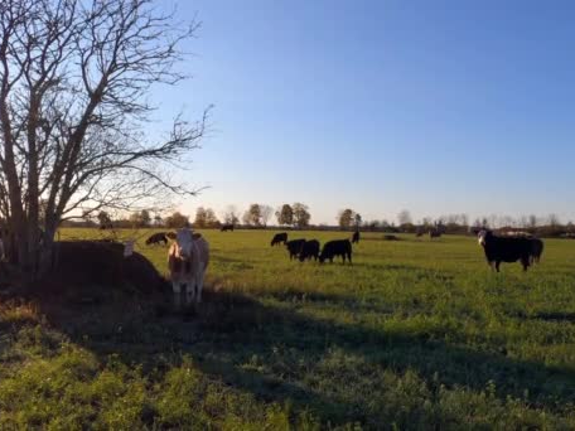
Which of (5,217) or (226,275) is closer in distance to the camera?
(5,217)

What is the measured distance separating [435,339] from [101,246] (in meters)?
9.98

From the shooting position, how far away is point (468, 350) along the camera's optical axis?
31.5 ft

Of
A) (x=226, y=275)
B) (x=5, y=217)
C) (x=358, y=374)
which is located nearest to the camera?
(x=358, y=374)

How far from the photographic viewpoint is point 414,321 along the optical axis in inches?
443

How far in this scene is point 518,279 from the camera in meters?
21.6

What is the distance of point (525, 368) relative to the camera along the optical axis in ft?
28.3

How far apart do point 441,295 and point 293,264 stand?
45.5 ft

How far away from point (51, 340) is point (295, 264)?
20256 mm

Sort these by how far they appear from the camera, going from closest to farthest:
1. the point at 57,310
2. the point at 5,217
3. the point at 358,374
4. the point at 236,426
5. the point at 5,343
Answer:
1. the point at 236,426
2. the point at 358,374
3. the point at 5,343
4. the point at 57,310
5. the point at 5,217

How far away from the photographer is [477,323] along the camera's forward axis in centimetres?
1207

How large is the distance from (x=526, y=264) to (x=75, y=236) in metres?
18.8

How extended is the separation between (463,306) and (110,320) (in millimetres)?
7905

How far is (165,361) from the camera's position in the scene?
27.9 feet

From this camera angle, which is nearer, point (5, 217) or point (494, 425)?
point (494, 425)

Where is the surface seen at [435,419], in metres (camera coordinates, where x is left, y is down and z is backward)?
(-1.54, 2.11, -6.44)

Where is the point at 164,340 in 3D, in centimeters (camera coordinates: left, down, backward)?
(197, 201, -993)

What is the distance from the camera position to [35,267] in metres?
15.9

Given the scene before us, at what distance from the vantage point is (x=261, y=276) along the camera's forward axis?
65.7 feet

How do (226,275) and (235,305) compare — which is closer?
(235,305)

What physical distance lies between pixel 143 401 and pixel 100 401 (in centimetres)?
52

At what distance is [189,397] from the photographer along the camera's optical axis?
692 cm

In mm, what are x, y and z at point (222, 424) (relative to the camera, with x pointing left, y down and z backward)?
(644, 2069, -6140)
